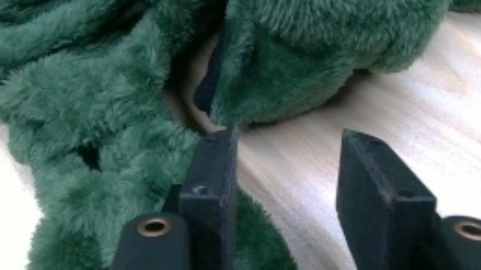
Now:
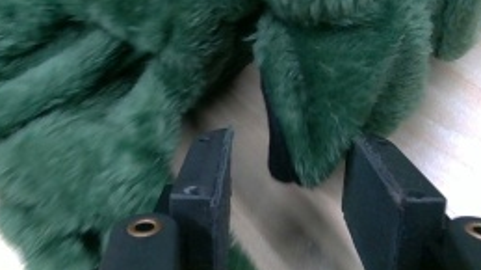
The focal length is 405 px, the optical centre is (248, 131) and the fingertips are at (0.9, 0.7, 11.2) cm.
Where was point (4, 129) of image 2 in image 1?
[18, 63]
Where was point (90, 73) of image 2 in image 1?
[94, 19]
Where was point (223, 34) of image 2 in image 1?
out of view
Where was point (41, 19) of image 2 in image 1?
out of view
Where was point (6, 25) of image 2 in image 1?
out of view
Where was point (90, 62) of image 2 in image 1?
[95, 9]
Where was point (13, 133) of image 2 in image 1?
[26, 65]
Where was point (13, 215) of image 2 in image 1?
[25, 132]
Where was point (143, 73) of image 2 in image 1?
[142, 18]
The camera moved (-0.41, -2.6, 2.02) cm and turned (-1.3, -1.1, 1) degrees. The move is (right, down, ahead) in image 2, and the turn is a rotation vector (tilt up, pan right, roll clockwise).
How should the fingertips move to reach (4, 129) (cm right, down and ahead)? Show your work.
In image 1: (18, 63)
Lens distortion: small
Corrected for the turn = (18, 63) rotated by (1.3, 1.1, -1) degrees = (26, 58)
Parallax in y = 58 − 129 = -71 px
Pixels from centre = 58 − 131 = -73 px
Depth = (focal length × move down − pixels from centre × move ahead) / parallax = (405 × (-2.6) − (-73) × 2.02) / (-71) = (-1053 − (-147.46)) / (-71) = -905.54 / (-71) = 12.8 cm
Right of the camera = (x − centre x) × depth / focal length = (4 − 248) × 12.8 / 405 = -7.7 cm
Down from the camera = (y − centre y) × depth / focal length = (129 − 131) × 12.8 / 405 = -0.1 cm
Offset = (right, down, depth) − fingertips = (-7.7, -0.1, 12.8) − (0.9, 0.7, 11.2) = (-8.6, -0.8, 1.6) cm
Between the fingers? no
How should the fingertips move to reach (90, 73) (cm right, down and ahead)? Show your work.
In image 1: (94, 19)
Lens distortion: small
Corrected for the turn = (94, 19) rotated by (1.3, 1.1, -1) degrees = (100, 13)
Parallax in y = 13 − 73 = -60 px
Pixels from centre = 13 − 131 = -118 px
Depth = (focal length × move down − pixels from centre × move ahead) / parallax = (405 × (-2.6) − (-118) × 2.02) / (-60) = (-1053 − (-238.36)) / (-60) = -814.64 / (-60) = 13.6 cm
Right of the camera = (x − centre x) × depth / focal length = (90 − 248) × 13.6 / 405 = -5.3 cm
Down from the camera = (y − centre y) × depth / focal length = (73 − 131) × 13.6 / 405 = -1.9 cm
Offset = (right, down, depth) − fingertips = (-5.3, -1.9, 13.6) − (0.9, 0.7, 11.2) = (-6.2, -2.6, 2.4) cm
Between the fingers? no
